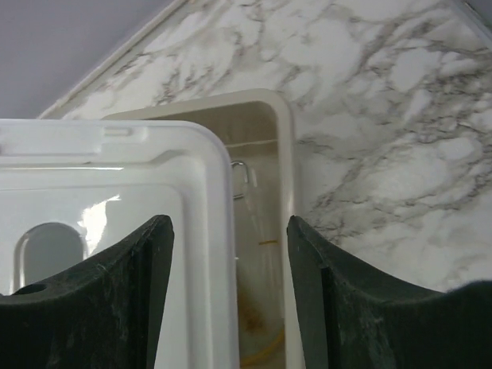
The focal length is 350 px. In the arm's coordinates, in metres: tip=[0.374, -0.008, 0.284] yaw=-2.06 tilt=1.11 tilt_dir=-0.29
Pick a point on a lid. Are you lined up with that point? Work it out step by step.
Lid: pixel (15, 184)
Where the gripper would land if lowered vertically: (326, 238)
Gap right in the picture ≈ -0.127 m
Gap up in the picture ≈ 0.025 m
Picture right, in the arm's axes = (cos(yaw), sin(yaw)) = (cos(-2.06), sin(-2.06)) = (-0.470, -0.883)
Picture up, in the arm's axes = (-sin(yaw), cos(yaw)) = (0.883, -0.470)
Move = gap right × picture right + gap up × picture up = -0.127 × (-0.470, -0.883) + 0.025 × (0.883, -0.470) = (0.082, 0.100) m
Goal = tip + move = (0.374, -0.008) + (0.082, 0.100) = (0.456, 0.092) m
Distance to move = √(0.082² + 0.100²) = 0.129 m
Lined up (within 0.02 m)? 0.129 ≥ 0.02, so no
